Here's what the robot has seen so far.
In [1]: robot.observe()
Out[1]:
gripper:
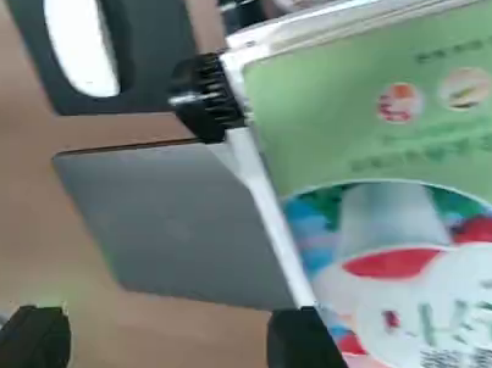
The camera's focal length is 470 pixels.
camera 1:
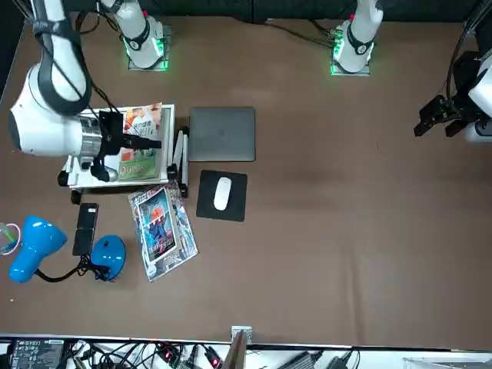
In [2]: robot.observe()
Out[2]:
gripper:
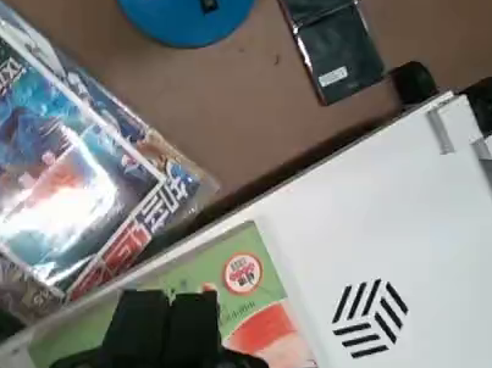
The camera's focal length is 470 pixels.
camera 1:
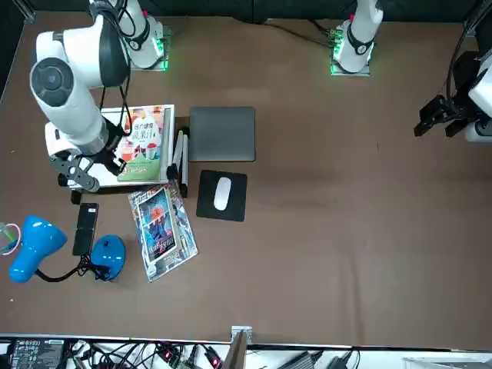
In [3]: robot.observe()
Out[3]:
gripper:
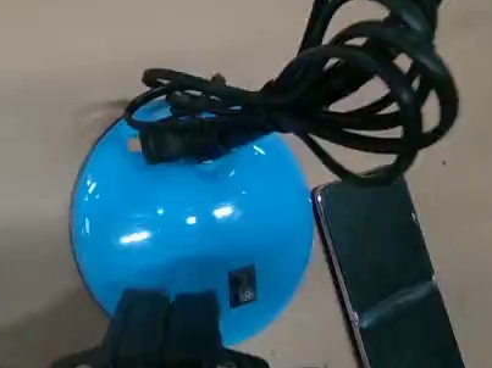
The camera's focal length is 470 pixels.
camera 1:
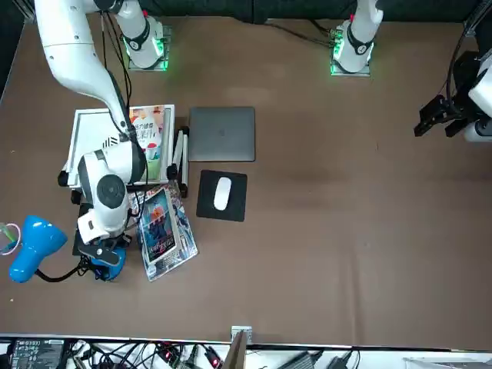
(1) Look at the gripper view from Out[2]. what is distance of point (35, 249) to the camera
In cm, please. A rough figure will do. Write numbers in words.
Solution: thirty-eight centimetres
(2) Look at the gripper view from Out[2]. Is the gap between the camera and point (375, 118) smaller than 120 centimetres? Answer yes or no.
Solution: yes
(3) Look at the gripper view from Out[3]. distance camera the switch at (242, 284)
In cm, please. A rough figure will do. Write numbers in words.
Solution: twenty-three centimetres
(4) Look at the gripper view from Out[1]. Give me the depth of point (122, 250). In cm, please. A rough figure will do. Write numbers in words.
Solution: fifty-nine centimetres
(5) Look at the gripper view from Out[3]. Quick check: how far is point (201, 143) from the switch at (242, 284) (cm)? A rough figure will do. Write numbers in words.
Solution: eight centimetres
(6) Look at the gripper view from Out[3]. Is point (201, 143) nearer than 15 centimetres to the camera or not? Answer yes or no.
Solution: no
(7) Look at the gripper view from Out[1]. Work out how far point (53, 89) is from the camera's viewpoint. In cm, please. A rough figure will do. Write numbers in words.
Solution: forty-eight centimetres
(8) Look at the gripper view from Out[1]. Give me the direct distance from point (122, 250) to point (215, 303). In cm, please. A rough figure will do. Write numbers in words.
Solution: thirteen centimetres
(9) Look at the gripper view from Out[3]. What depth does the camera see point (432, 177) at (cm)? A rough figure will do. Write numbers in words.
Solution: thirty-five centimetres
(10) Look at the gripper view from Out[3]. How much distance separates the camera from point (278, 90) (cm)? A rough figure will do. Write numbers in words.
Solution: sixteen centimetres
